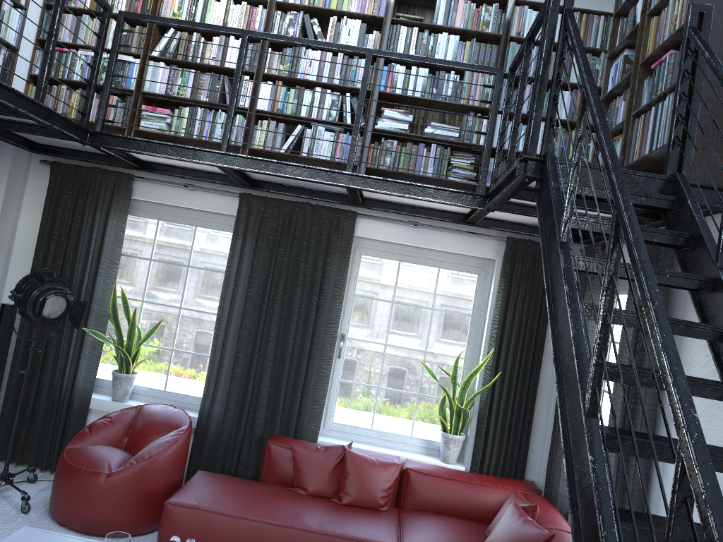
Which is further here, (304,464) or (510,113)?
(510,113)

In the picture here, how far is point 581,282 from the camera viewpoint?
14.5 ft

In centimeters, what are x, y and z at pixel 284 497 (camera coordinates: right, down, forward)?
(-50, 164, 406)

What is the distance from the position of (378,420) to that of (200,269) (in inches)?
73.9

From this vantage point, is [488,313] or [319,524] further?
[488,313]

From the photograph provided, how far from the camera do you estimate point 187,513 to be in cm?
376

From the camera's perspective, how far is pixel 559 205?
244cm

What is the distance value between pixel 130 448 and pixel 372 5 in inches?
145

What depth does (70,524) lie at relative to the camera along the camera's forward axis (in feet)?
12.8

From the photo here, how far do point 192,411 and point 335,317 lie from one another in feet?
4.56

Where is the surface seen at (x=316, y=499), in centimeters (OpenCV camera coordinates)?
(-30, 168, 414)

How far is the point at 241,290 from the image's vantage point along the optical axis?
4.82m

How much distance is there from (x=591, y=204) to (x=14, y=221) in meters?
4.33

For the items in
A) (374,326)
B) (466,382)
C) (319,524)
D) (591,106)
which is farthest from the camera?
(374,326)

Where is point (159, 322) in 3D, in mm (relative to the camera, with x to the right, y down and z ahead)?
(-1614, 609, 4991)

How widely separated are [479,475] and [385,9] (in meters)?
3.51

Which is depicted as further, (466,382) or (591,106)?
(466,382)

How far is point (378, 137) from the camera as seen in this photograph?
4945 mm

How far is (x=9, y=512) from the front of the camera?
4.02 m

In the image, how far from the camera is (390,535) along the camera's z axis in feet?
12.5

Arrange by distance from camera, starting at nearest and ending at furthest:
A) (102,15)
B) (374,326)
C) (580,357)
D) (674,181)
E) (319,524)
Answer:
(580,357) < (674,181) < (319,524) < (102,15) < (374,326)

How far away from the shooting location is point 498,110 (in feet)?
15.3

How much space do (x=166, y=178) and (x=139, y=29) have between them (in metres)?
1.16
